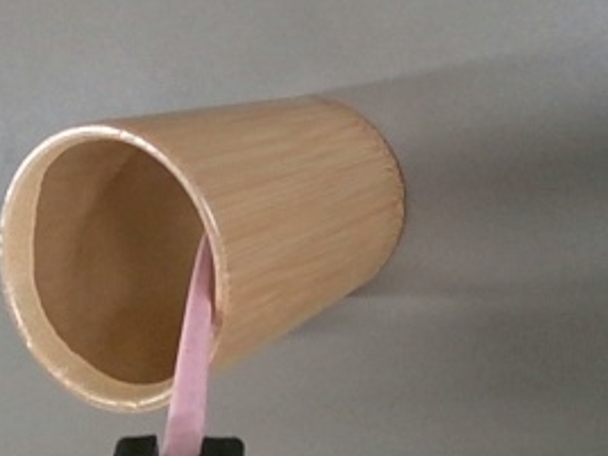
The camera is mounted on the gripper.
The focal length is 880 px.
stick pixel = <191, 355>
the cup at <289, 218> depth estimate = 0.254 meters
